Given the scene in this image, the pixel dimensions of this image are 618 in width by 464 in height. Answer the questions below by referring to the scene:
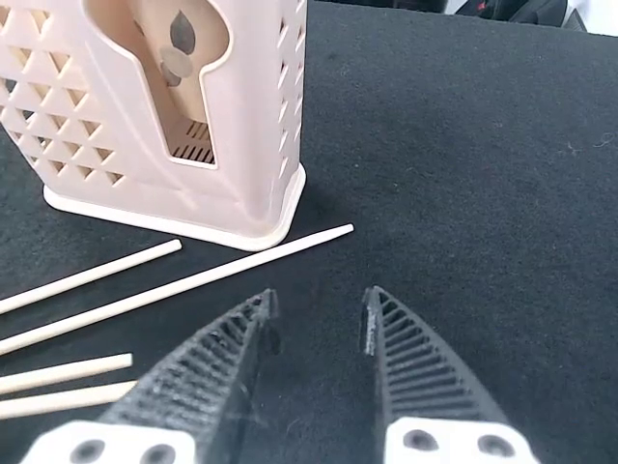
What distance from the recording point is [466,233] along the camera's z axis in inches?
8.93

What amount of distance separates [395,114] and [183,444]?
24.2cm

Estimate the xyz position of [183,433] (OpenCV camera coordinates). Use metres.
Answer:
(-0.022, 0.038, 0.080)

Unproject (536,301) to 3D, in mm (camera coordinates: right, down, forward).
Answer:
(109, 35, 205)

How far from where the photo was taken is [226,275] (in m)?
0.213

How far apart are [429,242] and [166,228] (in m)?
0.136

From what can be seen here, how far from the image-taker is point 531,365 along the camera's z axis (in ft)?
0.618

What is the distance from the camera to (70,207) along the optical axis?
23.8cm

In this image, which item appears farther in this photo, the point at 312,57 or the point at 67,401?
the point at 312,57

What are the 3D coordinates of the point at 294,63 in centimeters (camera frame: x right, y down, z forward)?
(-0.3, -6.8, 18.3)

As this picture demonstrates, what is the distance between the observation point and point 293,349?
0.193m

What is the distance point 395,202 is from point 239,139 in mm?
99

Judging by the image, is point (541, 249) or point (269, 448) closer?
point (269, 448)

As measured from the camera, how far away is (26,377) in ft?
0.611

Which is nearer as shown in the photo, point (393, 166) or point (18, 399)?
point (18, 399)

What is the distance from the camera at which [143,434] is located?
0.079 metres

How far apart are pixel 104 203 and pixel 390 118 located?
0.575 ft

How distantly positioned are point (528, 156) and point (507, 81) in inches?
2.72

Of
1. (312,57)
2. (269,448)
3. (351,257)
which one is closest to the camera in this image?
(269,448)

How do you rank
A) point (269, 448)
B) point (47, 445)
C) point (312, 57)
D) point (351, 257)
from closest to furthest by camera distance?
point (47, 445) → point (269, 448) → point (351, 257) → point (312, 57)

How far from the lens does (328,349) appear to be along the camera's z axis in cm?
19.3

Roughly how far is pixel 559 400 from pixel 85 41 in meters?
0.230

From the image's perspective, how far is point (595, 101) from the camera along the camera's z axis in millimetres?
286
